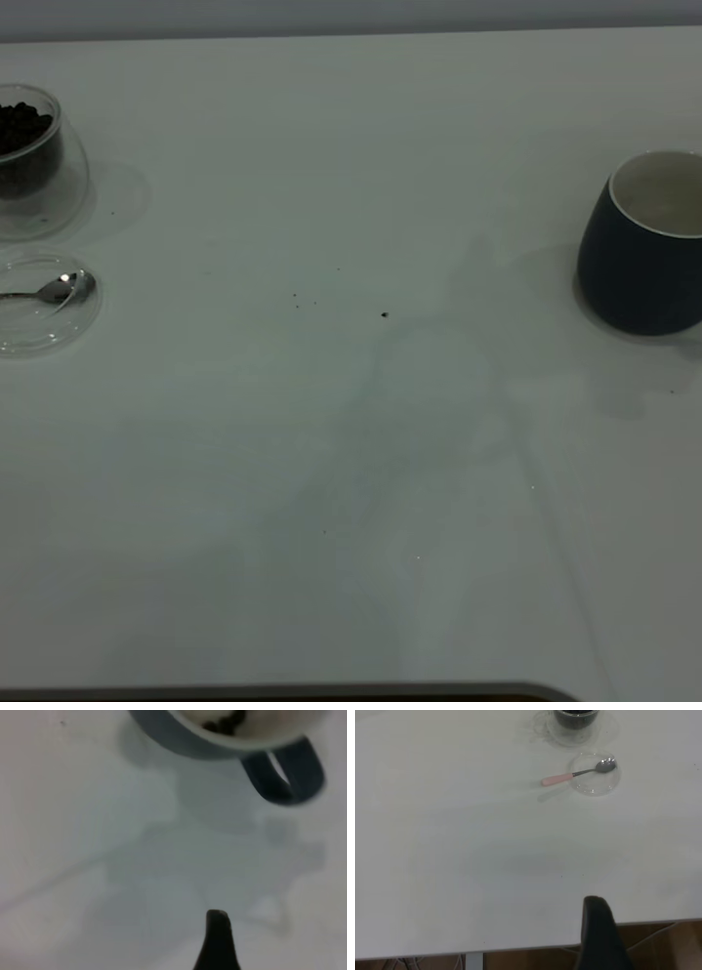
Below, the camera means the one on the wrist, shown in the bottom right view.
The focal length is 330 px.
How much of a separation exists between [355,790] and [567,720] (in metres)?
0.371

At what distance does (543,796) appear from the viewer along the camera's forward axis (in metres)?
0.550

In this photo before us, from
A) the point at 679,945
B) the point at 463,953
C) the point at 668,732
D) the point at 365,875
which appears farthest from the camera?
the point at 679,945

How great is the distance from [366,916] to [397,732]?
0.340 m

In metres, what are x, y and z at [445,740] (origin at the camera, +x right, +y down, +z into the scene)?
(-0.156, -0.189, 0.606)

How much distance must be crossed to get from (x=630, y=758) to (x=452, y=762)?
0.310 m

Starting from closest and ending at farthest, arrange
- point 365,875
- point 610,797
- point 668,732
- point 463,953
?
point 463,953 < point 365,875 < point 610,797 < point 668,732

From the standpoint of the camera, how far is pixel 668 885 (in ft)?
1.579

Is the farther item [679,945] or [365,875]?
[679,945]

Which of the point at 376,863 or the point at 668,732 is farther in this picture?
the point at 668,732

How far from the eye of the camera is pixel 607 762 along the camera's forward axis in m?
0.570

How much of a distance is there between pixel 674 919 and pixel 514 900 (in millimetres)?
223

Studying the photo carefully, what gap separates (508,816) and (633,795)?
0.208 m

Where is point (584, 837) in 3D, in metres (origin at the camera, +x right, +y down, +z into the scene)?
(0.082, -0.010, 0.517)

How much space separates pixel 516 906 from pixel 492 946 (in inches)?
2.43

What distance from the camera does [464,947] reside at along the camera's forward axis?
0.452 m

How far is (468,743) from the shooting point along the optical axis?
23.68 inches

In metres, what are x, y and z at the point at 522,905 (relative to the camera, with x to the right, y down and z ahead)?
(-0.014, 0.088, 0.474)

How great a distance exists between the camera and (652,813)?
0.532m

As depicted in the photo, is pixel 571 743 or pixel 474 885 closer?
pixel 474 885

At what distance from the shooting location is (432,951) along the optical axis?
451mm

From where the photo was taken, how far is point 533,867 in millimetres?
498

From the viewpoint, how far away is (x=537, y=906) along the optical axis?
473 millimetres
